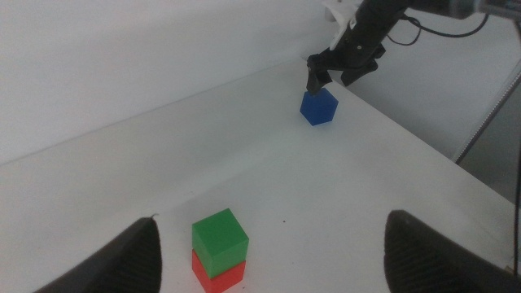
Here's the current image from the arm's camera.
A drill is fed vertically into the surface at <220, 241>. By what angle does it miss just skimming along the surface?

88 deg.

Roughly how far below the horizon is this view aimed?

45 deg.

